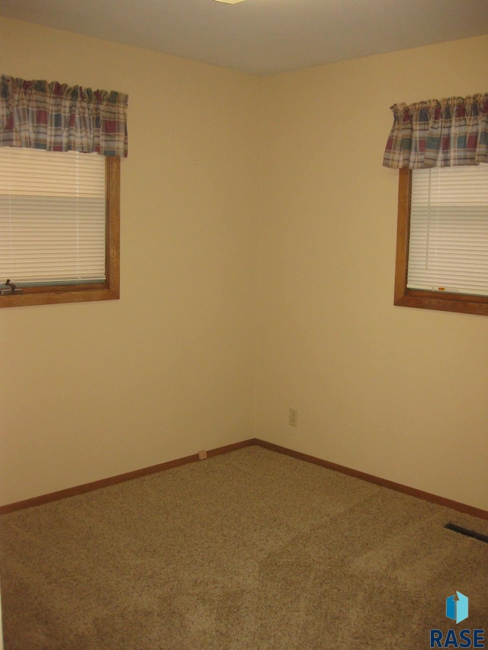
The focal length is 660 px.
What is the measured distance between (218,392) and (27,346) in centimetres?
150

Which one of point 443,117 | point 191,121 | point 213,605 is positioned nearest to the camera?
point 213,605

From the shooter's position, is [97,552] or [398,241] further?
[398,241]

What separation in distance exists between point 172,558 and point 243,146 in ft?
9.21

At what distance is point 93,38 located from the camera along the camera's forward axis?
12.3 feet

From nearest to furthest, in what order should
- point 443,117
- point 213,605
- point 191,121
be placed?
1. point 213,605
2. point 443,117
3. point 191,121

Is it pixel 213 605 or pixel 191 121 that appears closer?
pixel 213 605

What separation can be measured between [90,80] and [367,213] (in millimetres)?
1836

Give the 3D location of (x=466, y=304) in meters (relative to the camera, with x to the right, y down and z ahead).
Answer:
(1.25, -0.12, 3.71)

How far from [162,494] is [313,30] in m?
2.80

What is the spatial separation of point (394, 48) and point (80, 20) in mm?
1770

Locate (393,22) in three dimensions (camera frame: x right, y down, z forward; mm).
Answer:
(765, -1546, 3361)

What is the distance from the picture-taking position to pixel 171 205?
4.27m

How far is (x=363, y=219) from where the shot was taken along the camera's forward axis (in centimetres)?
417

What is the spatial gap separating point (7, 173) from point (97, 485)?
6.32 ft

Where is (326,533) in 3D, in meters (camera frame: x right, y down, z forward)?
(0.45, 1.13, 3.57)

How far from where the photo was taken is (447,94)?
3672 millimetres

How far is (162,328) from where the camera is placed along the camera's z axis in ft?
14.2

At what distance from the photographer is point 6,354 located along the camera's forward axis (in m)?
3.61

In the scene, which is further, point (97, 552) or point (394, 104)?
point (394, 104)

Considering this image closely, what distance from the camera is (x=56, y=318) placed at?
3.80 metres

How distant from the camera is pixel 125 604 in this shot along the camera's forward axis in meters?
2.87

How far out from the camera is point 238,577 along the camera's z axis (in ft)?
10.2
